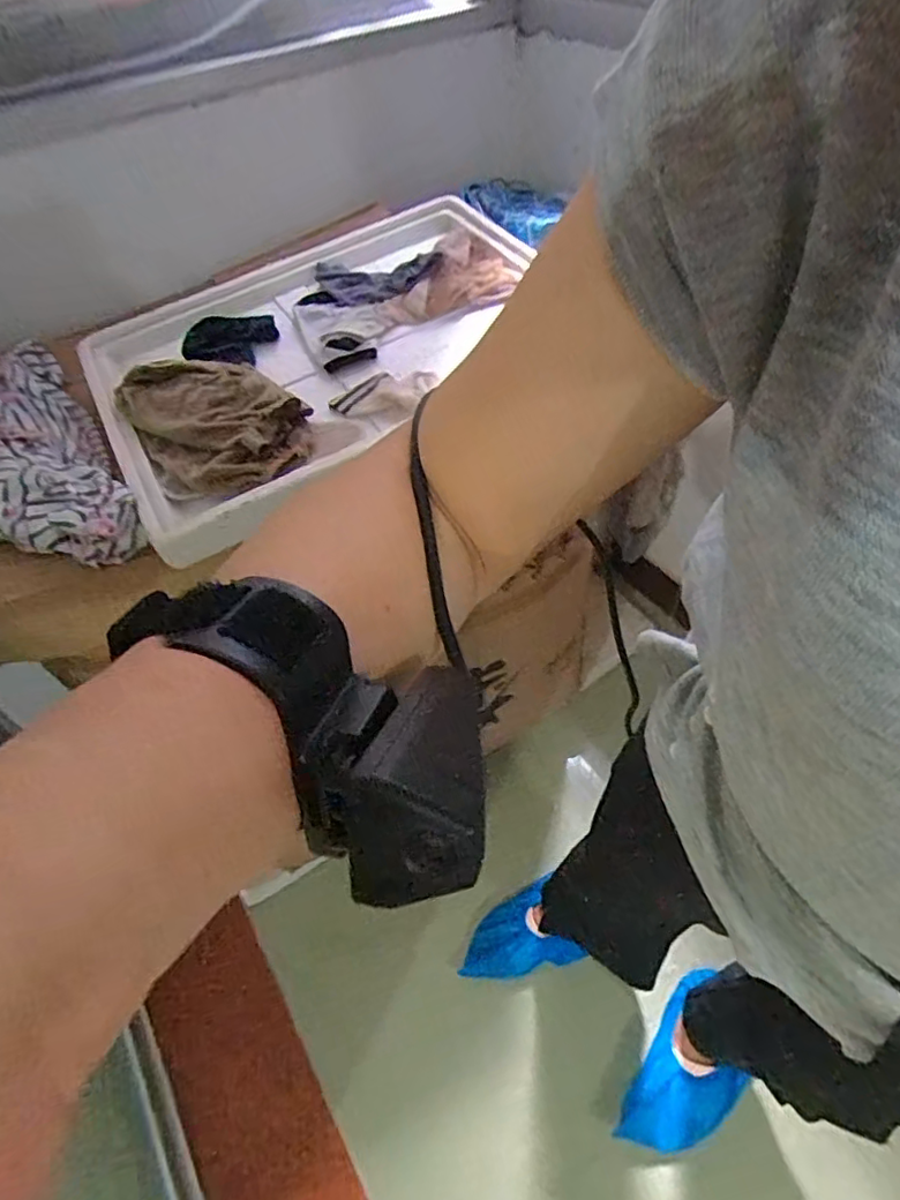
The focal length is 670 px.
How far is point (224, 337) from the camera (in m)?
0.879
